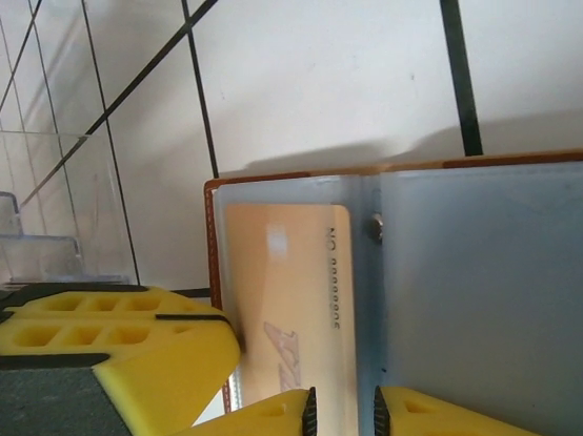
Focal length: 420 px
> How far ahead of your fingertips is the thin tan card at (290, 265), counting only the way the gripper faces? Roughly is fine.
Along the gripper's pointing direction, the thin tan card at (290, 265) lies ahead of the fingertips by 3 cm.
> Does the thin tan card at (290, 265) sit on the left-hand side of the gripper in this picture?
yes
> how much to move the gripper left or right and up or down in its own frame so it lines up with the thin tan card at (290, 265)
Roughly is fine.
The sideways and vertical offset from the gripper's axis to the thin tan card at (290, 265) is 1 cm left and 2 cm up.
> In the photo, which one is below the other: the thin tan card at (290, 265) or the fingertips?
In the photo, the fingertips are below the thin tan card at (290, 265).
